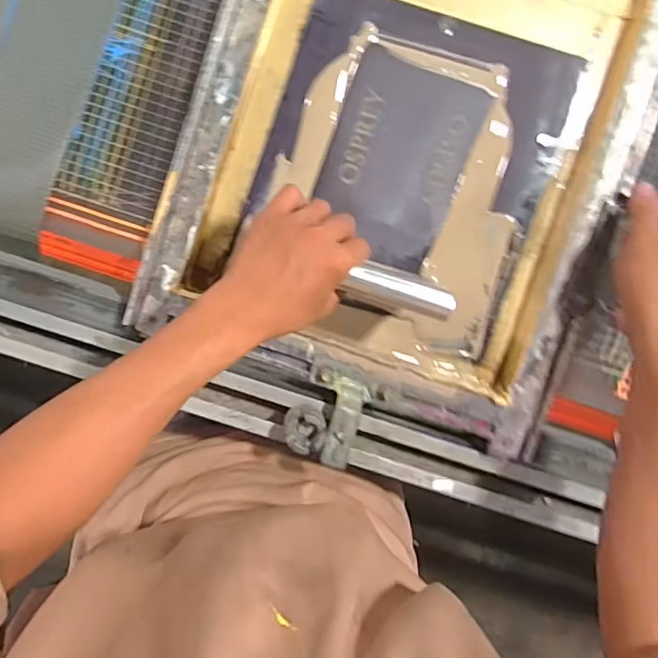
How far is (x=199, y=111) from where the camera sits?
47.3 centimetres

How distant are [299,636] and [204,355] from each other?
0.164m

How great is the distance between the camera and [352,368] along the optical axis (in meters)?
0.527

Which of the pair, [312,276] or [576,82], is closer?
[312,276]

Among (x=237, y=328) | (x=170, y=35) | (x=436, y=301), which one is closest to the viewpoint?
(x=237, y=328)

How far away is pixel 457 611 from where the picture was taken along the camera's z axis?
1.232ft

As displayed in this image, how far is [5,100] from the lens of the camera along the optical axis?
0.481m

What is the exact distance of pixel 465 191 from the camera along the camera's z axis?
0.522 m

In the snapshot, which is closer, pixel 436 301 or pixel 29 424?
pixel 29 424

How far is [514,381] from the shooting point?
541mm

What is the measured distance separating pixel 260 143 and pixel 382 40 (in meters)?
0.151

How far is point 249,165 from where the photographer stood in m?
0.508

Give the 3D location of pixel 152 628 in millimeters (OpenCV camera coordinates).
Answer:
(-88, 143, 289)

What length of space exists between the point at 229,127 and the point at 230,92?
32 millimetres

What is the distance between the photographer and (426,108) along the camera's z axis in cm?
50.5

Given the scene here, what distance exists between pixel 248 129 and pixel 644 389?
39.8 cm

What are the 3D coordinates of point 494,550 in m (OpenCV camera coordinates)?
(0.404, 0.533, 1.510)

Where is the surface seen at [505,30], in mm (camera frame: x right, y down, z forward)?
(166, -285, 497)

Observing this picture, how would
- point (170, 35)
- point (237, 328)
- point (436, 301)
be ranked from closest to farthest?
point (237, 328) → point (436, 301) → point (170, 35)

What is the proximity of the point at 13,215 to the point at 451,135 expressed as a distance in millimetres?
435

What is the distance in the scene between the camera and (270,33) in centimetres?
48.0

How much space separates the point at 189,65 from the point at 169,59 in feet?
0.064

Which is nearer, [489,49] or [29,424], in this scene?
[29,424]
